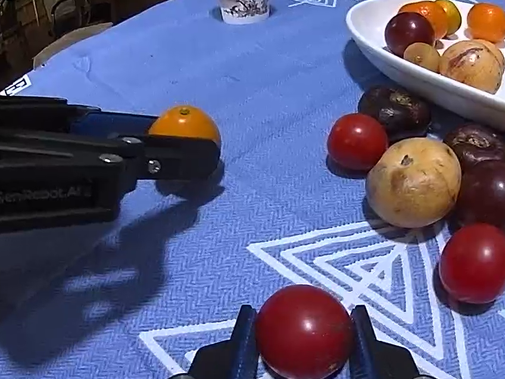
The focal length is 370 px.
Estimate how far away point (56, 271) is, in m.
0.147
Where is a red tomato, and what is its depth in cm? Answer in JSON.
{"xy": [304, 329], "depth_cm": 10.7}
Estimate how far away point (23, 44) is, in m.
2.313
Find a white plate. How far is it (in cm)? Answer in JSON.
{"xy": [367, 19], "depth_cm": 28.8}
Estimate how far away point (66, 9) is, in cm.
150.0
